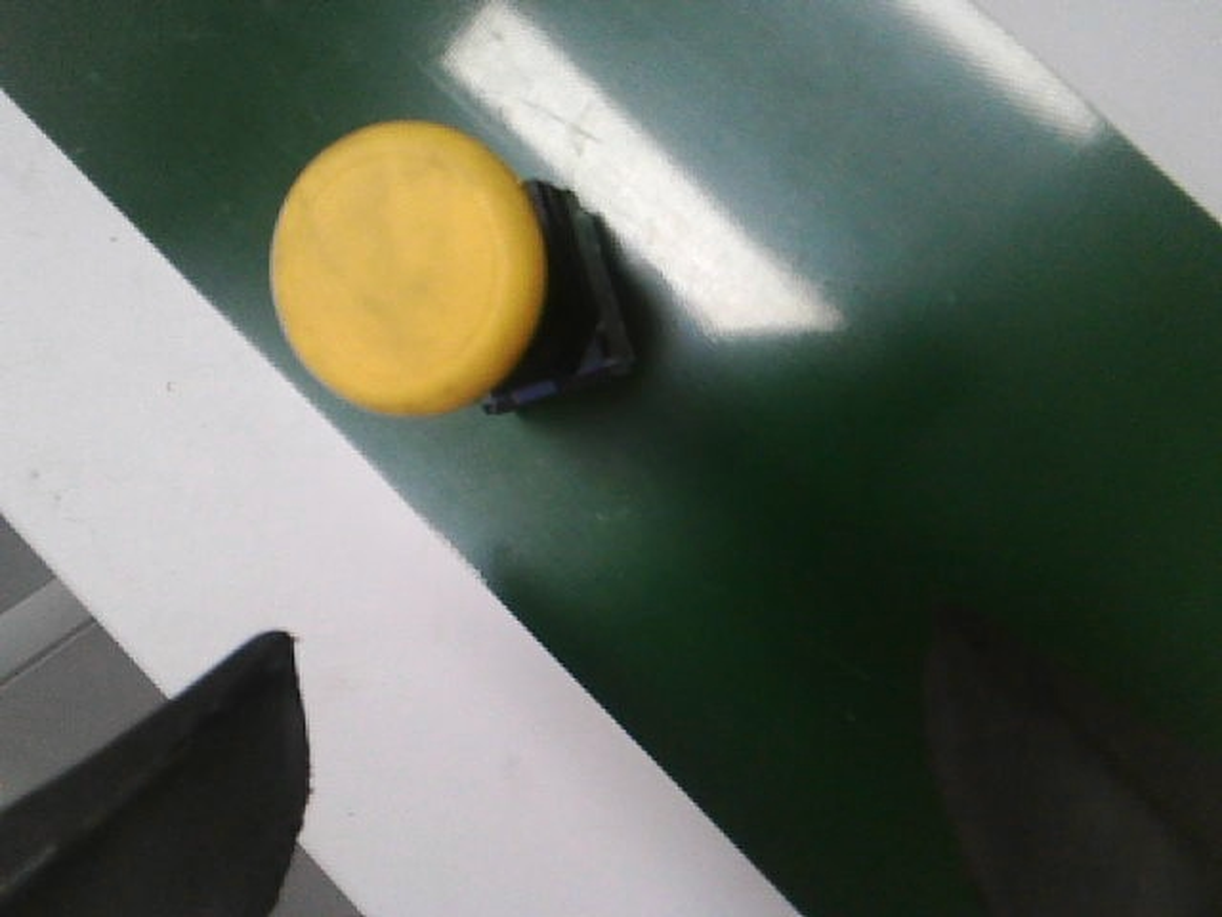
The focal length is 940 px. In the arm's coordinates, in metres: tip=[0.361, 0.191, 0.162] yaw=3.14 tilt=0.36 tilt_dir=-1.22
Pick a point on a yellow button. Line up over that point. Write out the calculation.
Yellow button: pixel (409, 266)
Spot straight below the gripper: (675, 581)
Gap right in the image ≈ -0.029 m
Gap up in the image ≈ 0.056 m
Image right, in the arm's axes = (cos(yaw), sin(yaw)) = (cos(3.14), sin(3.14)) = (-1.000, 0.002)
Image up, in the arm's axes = (-sin(yaw), cos(yaw)) = (-0.002, -1.000)
Move = gap right × image right + gap up × image up = -0.029 × (-1.000, 0.002) + 0.056 × (-0.002, -1.000) = (0.029, -0.056) m
Target = tip + move = (0.361, 0.191) + (0.029, -0.056) = (0.390, 0.135) m
Length of the move = √(0.029² + (-0.056)²) = 0.063 m
Already lined up (within 0.02 m)? 0.063 ≥ 0.02, so no
